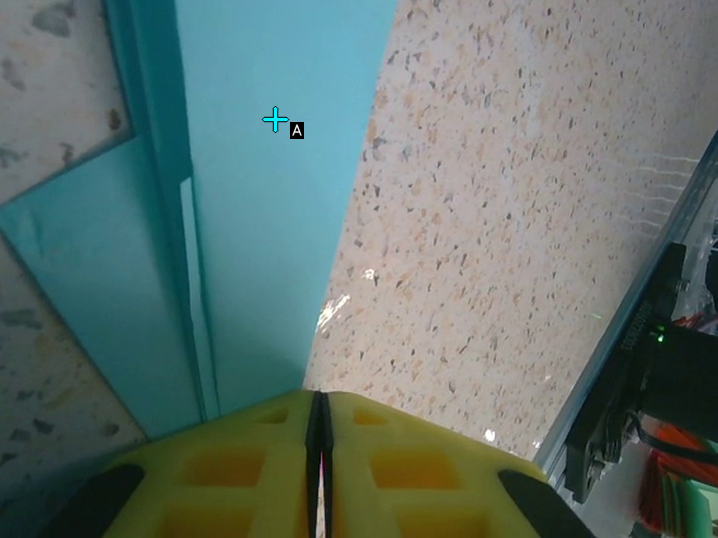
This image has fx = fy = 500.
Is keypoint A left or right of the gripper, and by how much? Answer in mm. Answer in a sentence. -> Taken left-right from the claw, keypoint A is located 7mm to the left.
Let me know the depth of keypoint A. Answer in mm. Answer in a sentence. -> The z-distance from the camera to keypoint A is 77mm.
